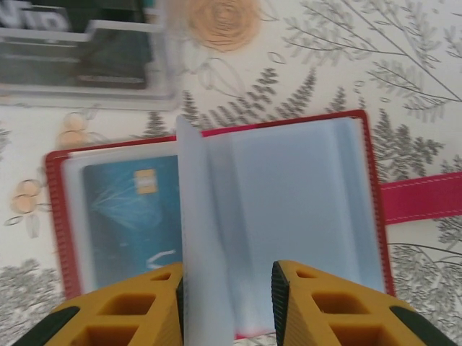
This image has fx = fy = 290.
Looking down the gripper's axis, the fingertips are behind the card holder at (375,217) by 5.5 cm.
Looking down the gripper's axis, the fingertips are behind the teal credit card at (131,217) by 4.0 cm.
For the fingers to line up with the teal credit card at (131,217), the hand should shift 4.7 cm to the left.
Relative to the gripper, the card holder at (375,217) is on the right.
